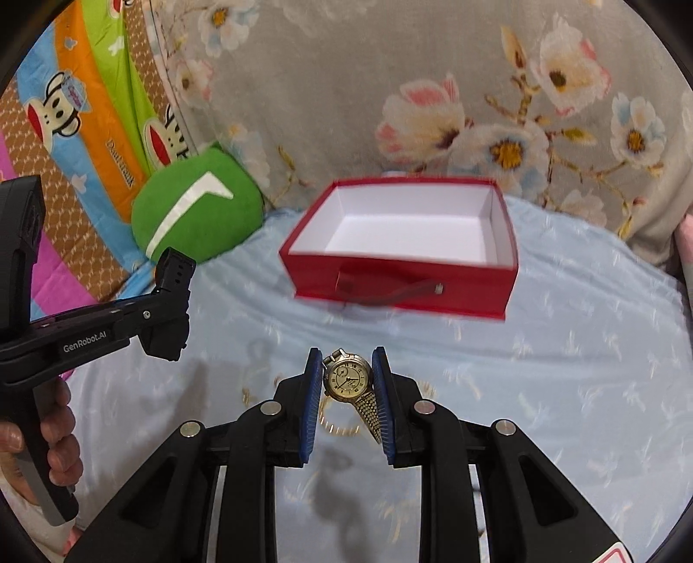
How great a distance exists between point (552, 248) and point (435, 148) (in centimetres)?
29.0

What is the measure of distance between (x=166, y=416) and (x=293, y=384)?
32.4 cm

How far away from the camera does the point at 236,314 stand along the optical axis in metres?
0.420

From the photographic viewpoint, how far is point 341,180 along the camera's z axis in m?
0.521

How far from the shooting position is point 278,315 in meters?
0.403

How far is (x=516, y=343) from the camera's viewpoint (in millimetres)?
292

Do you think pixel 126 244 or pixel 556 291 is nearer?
pixel 556 291

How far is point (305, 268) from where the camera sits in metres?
0.381

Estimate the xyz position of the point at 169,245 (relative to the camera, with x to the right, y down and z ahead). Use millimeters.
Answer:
(-429, -109, 537)

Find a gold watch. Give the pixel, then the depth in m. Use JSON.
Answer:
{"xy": [348, 379], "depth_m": 0.110}

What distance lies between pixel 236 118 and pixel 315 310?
484mm

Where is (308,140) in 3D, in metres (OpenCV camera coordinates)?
(-0.086, -0.323, 0.509)

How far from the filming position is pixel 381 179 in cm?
49.3

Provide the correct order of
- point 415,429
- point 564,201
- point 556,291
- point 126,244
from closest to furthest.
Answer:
1. point 415,429
2. point 556,291
3. point 564,201
4. point 126,244

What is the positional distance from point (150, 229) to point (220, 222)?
0.616ft

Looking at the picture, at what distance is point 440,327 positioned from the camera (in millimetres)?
337

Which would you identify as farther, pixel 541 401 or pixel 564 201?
pixel 564 201

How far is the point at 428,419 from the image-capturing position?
6.7 cm
